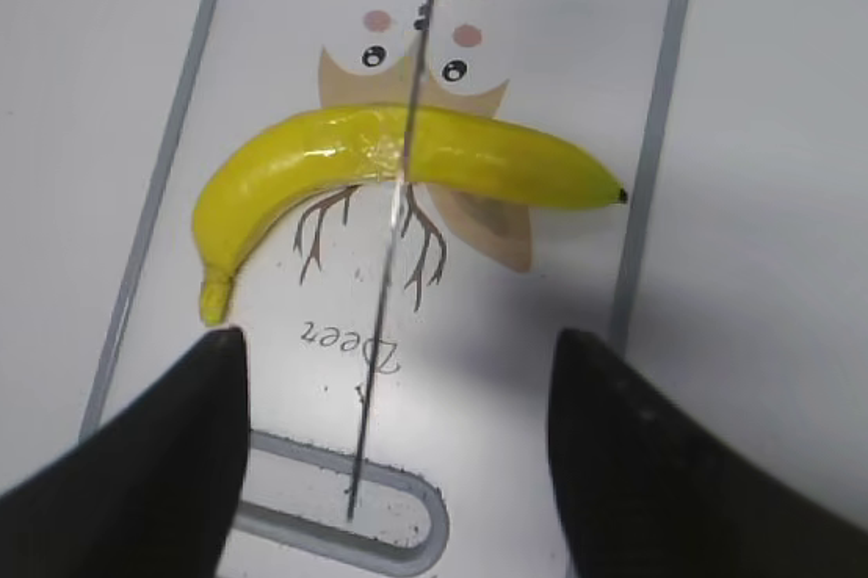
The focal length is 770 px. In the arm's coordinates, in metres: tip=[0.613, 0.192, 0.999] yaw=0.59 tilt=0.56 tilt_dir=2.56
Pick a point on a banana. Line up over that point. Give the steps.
Banana: pixel (505, 158)
Where the gripper would land: (508, 340)
Offset right in the image ≈ 0.003 m
Offset up in the image ≈ 0.070 m
Image right, in the arm's axes = (cos(yaw), sin(yaw)) = (cos(0.59), sin(0.59)) = (0.831, 0.556)
Image up, in the arm's axes = (-sin(yaw), cos(yaw)) = (-0.556, 0.831)
Move = offset right * image right + offset up * image up = 0.003 * (0.831, 0.556) + 0.070 * (-0.556, 0.831) = (-0.036, 0.060) m
Target = tip + move = (0.613, 0.192) + (-0.036, 0.060) = (0.577, 0.252) m
Length of the move = sqrt((-0.036)^2 + 0.060^2) = 0.070 m
Lined up already (within 0.02 m)? 0.070 >= 0.02, so no
